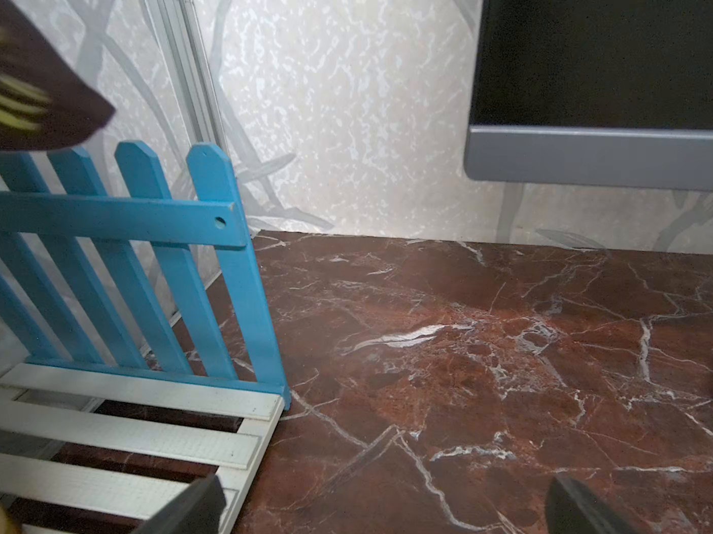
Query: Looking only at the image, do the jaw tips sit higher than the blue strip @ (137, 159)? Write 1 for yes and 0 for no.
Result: 0
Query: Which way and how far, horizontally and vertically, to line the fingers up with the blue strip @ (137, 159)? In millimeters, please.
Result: Left 119 millimetres / up 72 millimetres
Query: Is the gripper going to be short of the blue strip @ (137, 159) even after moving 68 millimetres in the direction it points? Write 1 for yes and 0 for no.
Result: 1
